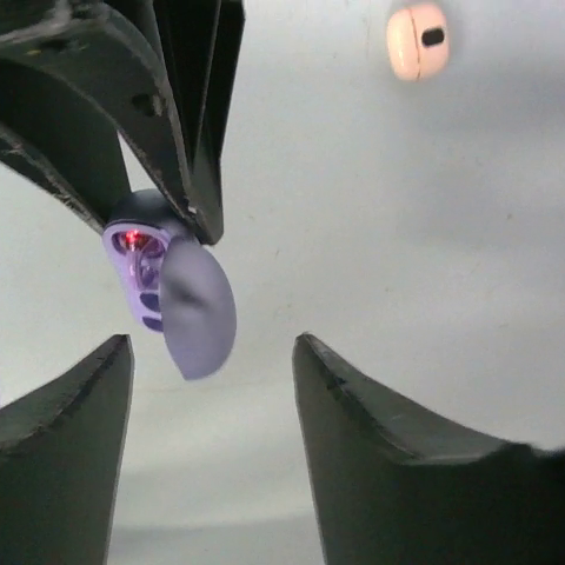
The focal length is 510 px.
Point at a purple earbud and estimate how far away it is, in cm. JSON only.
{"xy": [174, 279], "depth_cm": 15.2}
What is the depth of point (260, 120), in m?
0.402
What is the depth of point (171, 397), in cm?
45.6
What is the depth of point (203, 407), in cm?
46.2
